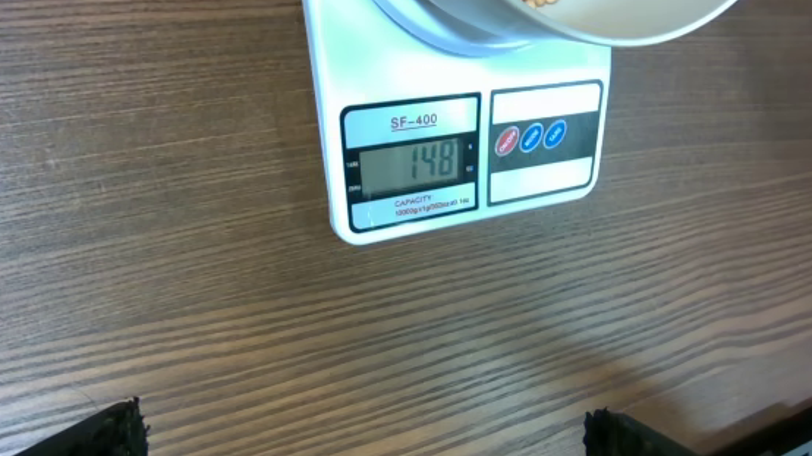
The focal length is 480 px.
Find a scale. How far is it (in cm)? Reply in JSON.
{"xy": [462, 109], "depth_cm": 21.3}
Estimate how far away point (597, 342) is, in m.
0.313
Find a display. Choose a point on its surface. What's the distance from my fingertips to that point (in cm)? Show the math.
Where the fingertips would meet: pixel (373, 431), depth ≈ 9.5 cm
Display: pixel (400, 167), depth ≈ 21.2 cm
Forward = object depth - fingertip depth = 21.2 - 9.5 = 11.7 cm
Right of the fingertips ≈ 1.1 cm
Down from the fingertips ≈ -7.6 cm
Total distance = sqrt(forward^2 + right^2 + down^2) = sqrt(11.7^2 + 1.1^2 + (-7.6)^2) = 14.0 cm
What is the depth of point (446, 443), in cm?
28.7
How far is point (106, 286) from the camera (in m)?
0.196
